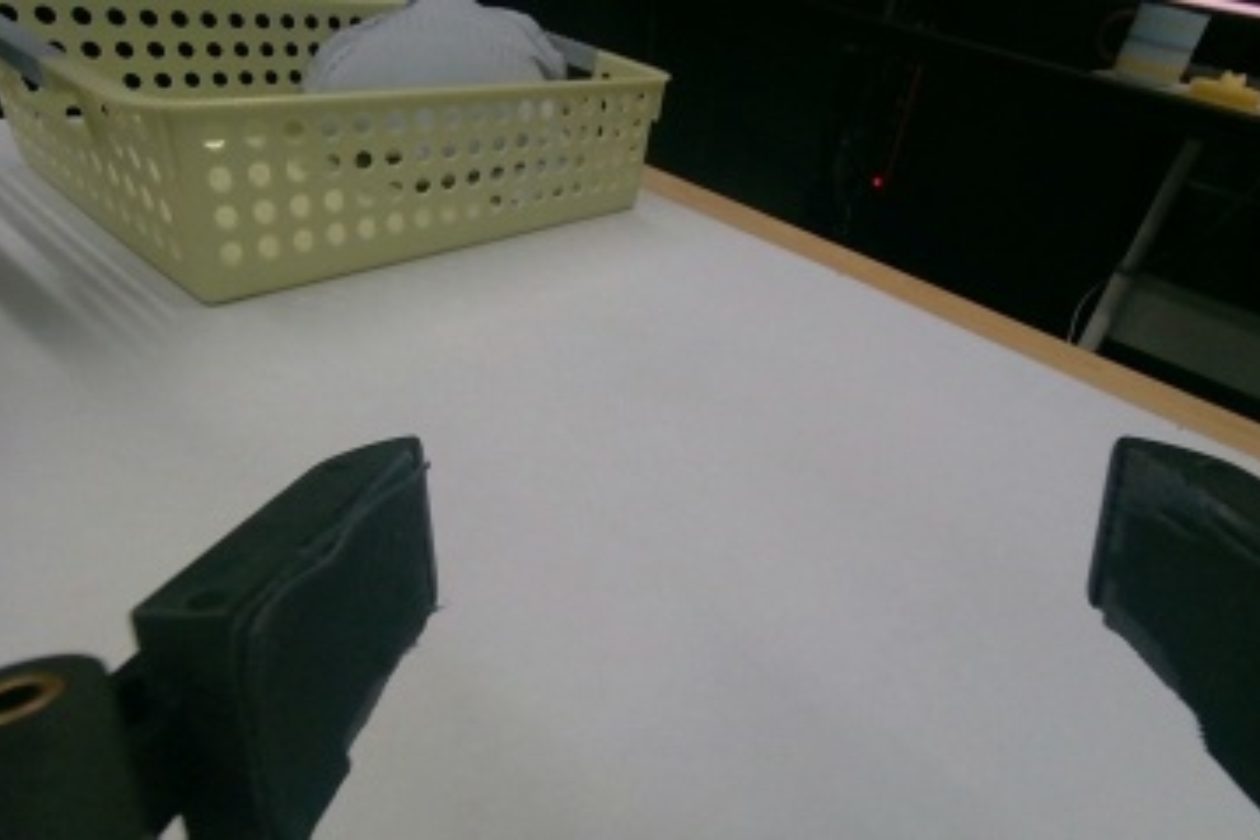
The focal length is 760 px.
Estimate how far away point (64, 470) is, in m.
0.223
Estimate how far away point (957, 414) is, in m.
0.345
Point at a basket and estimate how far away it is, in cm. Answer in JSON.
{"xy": [344, 176], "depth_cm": 32.6}
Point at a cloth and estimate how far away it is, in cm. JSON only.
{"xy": [432, 50], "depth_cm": 42.9}
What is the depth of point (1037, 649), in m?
0.234
